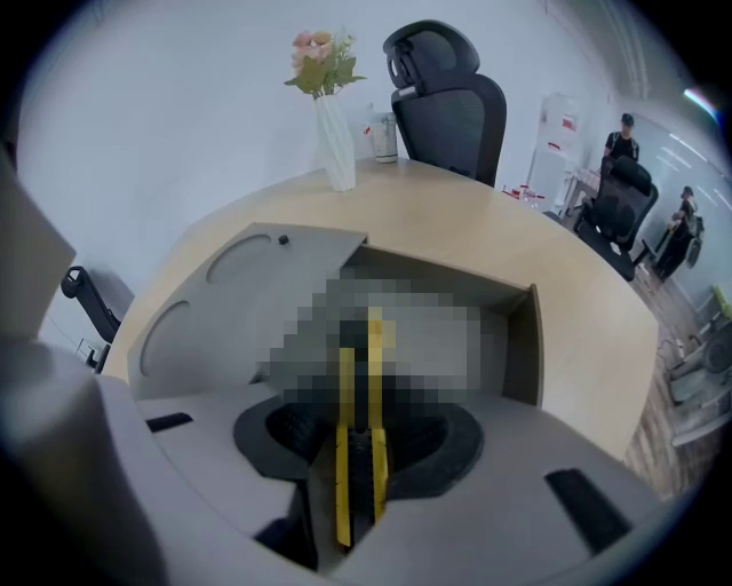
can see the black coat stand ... nope
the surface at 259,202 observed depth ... 48 centimetres
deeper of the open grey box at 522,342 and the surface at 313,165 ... the surface at 313,165
